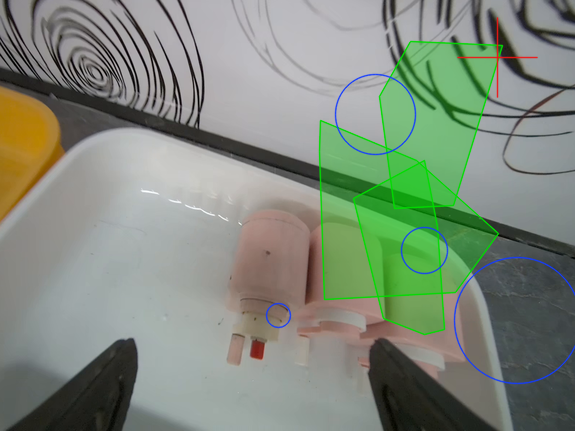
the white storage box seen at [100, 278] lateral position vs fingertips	left: 13.9 cm
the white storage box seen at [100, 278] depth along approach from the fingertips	10.8 cm
